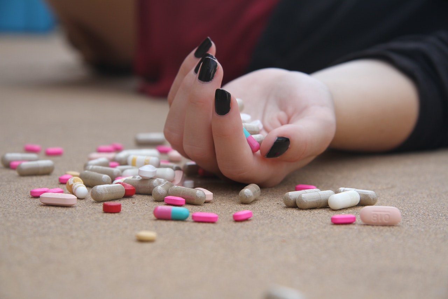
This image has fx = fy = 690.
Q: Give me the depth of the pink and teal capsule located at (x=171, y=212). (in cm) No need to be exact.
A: Roughly 31 cm.
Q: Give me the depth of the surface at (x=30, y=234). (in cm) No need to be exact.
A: Roughly 29 cm.
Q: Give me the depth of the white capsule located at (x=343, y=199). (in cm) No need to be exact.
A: Roughly 33 cm.
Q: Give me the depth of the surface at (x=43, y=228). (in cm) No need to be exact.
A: Roughly 30 cm.
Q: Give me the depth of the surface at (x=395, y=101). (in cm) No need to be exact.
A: Roughly 44 cm.
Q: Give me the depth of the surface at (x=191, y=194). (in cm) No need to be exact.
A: Roughly 33 cm.
